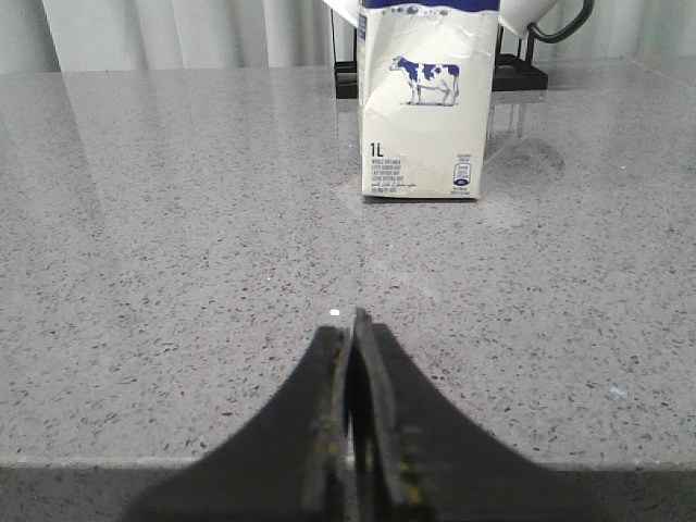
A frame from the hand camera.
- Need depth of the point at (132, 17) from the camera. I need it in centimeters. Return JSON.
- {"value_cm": 71.7}
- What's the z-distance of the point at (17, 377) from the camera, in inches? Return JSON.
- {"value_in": 8.2}
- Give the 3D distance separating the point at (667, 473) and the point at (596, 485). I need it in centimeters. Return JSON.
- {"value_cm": 2.1}
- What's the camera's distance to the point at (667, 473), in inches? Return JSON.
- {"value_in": 6.4}
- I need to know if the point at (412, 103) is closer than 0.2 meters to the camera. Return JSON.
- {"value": false}
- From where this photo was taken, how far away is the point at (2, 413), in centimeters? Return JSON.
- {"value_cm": 19.3}
